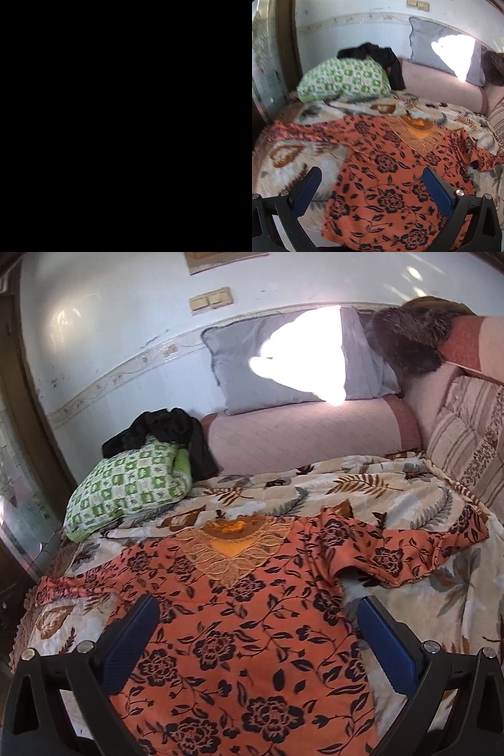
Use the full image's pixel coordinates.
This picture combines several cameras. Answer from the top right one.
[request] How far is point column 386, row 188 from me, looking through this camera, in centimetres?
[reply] 28.4
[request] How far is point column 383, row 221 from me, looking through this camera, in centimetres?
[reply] 21.3
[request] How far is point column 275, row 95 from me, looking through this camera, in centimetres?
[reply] 68.2
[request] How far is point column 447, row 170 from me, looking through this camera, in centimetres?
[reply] 33.1
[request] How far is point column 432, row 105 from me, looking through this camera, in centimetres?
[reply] 63.4
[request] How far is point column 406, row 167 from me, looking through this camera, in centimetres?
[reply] 33.6
